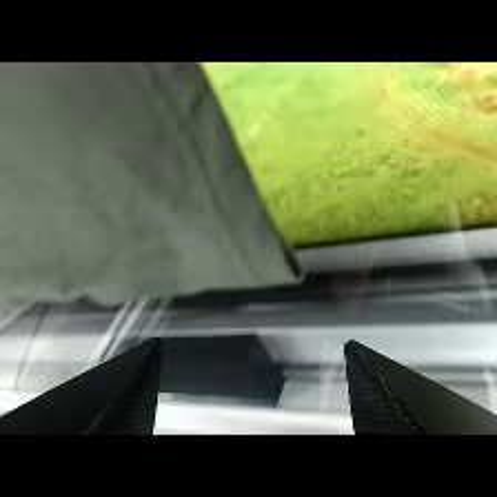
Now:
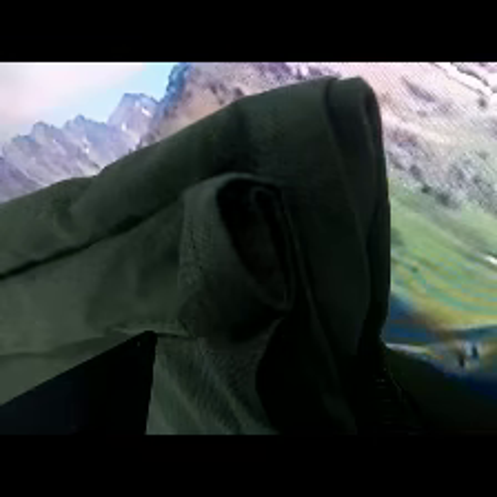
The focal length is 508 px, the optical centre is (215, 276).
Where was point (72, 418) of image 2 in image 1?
on the gripper
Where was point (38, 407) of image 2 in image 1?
on the gripper
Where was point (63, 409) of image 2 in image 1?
on the gripper
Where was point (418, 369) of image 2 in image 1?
on the gripper
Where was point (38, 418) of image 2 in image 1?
on the gripper
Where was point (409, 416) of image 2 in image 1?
on the gripper
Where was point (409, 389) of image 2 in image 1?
on the gripper
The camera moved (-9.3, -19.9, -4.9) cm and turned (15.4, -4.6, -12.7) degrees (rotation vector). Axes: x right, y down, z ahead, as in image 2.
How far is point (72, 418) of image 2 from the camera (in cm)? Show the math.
Same point in image 1: it moves with the camera, so can't triangulate
Estimated depth ~ 11.1 cm
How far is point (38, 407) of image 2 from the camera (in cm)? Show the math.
Same point in image 1: it moves with the camera, so can't triangulate
Estimated depth ~ 11.1 cm
